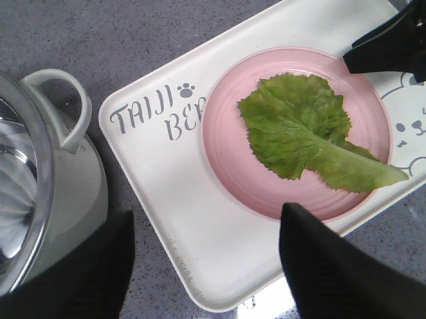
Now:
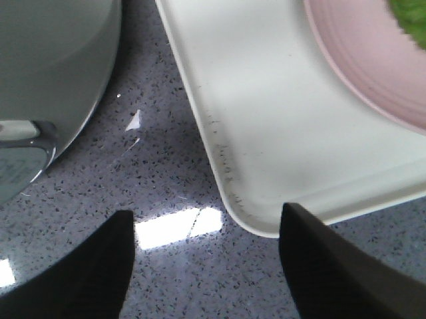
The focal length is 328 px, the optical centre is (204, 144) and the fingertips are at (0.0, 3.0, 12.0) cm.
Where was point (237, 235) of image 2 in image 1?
[203, 317]
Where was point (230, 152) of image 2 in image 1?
[187, 260]
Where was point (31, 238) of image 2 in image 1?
out of view
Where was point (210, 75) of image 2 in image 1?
[166, 213]
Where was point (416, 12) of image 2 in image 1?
[272, 157]
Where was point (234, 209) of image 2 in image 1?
[197, 298]
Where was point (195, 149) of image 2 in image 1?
[165, 263]
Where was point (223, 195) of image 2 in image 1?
[188, 290]
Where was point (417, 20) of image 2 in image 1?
[274, 162]
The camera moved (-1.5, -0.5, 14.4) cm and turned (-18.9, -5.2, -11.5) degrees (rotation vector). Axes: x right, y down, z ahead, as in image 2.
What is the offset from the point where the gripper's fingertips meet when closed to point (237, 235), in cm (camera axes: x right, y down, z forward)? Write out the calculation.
Same point in image 1: (203, 317)
Lens distortion: small
Corrected for the turn = (203, 317) rotated by (18.9, 5.2, 11.5) degrees = (211, 196)
Parallax in y = 196 - 235 = -39 px
Pixels from centre = 196 - 144 = 52 px
Depth = (focal length · move down - pixels from centre · move ahead) / parallax = (328 · (-0.5) - 52 · 14.4) / (-39) = (-164 - 748.8) / (-39) = -912.8 / (-39) = 23.4 cm
Right of the camera = (x - centre x) · depth / focal length = (237 - 204) · 23.4 / 328 = 2.4 cm
Down from the camera = (y - centre y) · depth / focal length = (235 - 144) · 23.4 / 328 = 6.5 cm
From the fingertips = (right, down, depth) - fingertips = (2.4, 6.5, 23.4) - (0.0, 3.0, 12.0) = (2.4, 3.5, 11.4) cm
Would closing now pinch that exact spot? no
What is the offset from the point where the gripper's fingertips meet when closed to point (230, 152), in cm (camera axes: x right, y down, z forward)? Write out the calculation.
Same point in image 1: (187, 260)
Lens distortion: small
Corrected for the turn = (187, 260) rotated by (18.9, 5.2, 11.5) degrees = (206, 145)
Parallax in x = 206 - 230 = -24 px
Pixels from centre = 206 - 204 = 2 px
Depth = (focal length · move right - pixels from centre · move ahead) / parallax = (328 · (-1.5) - 2 · 14.4) / (-24) = (-492 - 28.8) / (-24) = -520.8 / (-24) = 21.7 cm
Right of the camera = (x - centre x) · depth / focal length = (230 - 204) · 21.7 / 328 = 1.7 cm
Down from the camera = (y - centre y) · depth / focal length = (152 - 144) · 21.7 / 328 = 0.5 cm
From the fingertips = (right, down, depth) - fingertips = (1.7, 0.5, 21.7) - (0.0, 3.0, 12.0) = (1.7, -2.5, 9.7) cm
Would closing now pinch that exact spot? no
